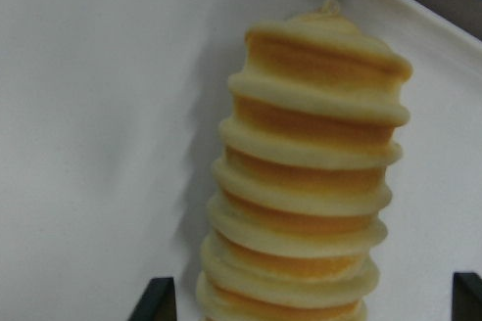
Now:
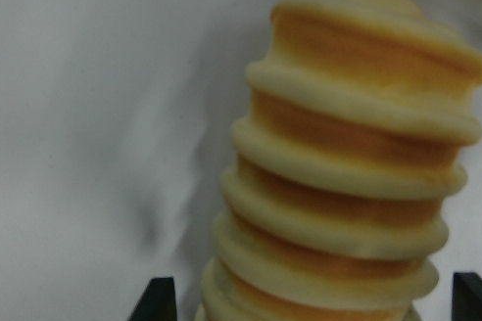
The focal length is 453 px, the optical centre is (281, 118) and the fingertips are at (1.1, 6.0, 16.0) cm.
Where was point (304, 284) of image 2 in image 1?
[284, 241]
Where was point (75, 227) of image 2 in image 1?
[89, 219]
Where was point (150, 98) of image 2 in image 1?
[149, 107]
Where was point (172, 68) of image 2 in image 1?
[167, 82]
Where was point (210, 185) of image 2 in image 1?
[202, 174]
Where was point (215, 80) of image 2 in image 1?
[201, 90]
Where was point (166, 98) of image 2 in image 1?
[162, 106]
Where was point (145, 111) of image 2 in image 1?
[145, 118]
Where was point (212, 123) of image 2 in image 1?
[201, 125]
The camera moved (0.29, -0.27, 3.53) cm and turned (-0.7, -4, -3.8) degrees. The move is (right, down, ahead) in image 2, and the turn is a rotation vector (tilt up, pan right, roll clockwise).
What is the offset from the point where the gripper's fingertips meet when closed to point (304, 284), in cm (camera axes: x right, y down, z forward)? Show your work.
Match in image 1: (284, 241)
Lens distortion: small
Without the rotation = (284, 241) rotated by (0.7, 4, 3.8) degrees = (308, 236)
Parallax in y = 236 - 284 = -48 px
Pixels from centre = 236 - 118 = 118 px
Depth = (focal length × move down - pixels from centre × move ahead) / parallax = (453 × (-0.27) - 118 × 3.53) / (-48) = (-122.31 - 416.54) / (-48) = -538.85 / (-48) = 11.2 cm
Right of the camera = (x - centre x) × depth / focal length = (304 - 281) × 11.2 / 453 = 0.6 cm
Down from the camera = (y - centre y) × depth / focal length = (284 - 118) × 11.2 / 453 = 4.1 cm
From the fingertips = (right, down, depth) - fingertips = (0.6, 4.1, 11.2) - (1.1, 6.0, 16.0) = (-0.5, -1.9, -4.8) cm
Between the fingers? no
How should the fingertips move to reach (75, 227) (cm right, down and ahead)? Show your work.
Match in image 1: (89, 219)
Lens distortion: small
Without the rotation = (89, 219) rotated by (0.7, 4, 3.8) degrees = (120, 199)
Parallax in x = 120 - 75 = 45 px
Pixels from centre = 120 - 281 = -161 px
Depth = (focal length × move right - pixels from centre × move ahead) / parallax = (453 × 0.29 - (-161) × 3.53) / 45 = (131.37 - (-568.33)) / 45 = 699.7 / 45 = 15.5 cm
Right of the camera = (x - centre x) × depth / focal length = (75 - 281) × 15.5 / 453 = -7.0 cm
Down from the camera = (y - centre y) × depth / focal length = (227 - 118) × 15.5 / 453 = 3.7 cm
From the fingertips = (right, down, depth) - fingertips = (-7.0, 3.7, 15.5) - (1.1, 6.0, 16.0) = (-8.1, -2.3, -0.5) cm
Between the fingers? no
